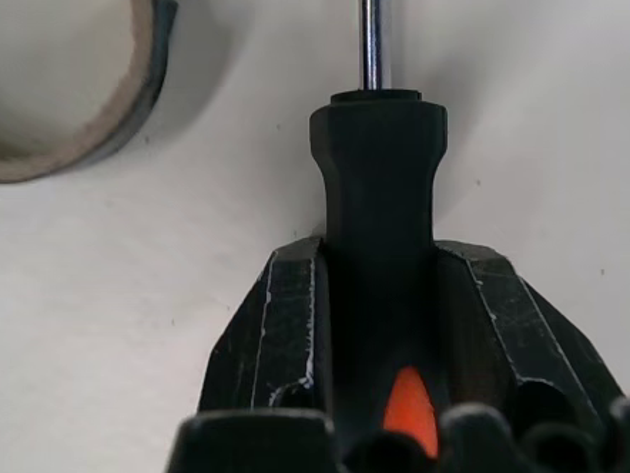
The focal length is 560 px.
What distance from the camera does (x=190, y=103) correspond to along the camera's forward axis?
10.1 centimetres

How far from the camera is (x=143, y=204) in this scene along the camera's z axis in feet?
0.343

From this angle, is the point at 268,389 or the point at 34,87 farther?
the point at 34,87

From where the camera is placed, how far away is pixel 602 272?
0.114m

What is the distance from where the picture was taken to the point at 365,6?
0.097m

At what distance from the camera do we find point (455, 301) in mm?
98

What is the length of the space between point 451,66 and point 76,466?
0.107 m

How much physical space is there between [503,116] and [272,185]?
0.045m

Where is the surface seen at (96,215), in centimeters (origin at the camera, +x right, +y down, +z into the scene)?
(-4.0, -0.4, 10.5)

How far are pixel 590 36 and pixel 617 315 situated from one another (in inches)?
2.28

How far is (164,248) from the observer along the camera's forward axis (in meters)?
0.106

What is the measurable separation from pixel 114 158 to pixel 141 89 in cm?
1.9

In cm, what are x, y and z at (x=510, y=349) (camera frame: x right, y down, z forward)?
(2.4, 1.4, 6.7)

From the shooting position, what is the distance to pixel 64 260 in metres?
0.106

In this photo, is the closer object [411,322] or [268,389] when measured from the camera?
[268,389]

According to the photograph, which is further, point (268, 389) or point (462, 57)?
point (462, 57)

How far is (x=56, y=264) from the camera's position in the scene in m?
0.106

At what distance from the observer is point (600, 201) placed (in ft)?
0.367

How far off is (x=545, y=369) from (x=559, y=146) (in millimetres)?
58

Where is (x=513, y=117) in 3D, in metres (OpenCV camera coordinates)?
(0.038, -0.022, 0.105)

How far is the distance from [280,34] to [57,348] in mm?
72
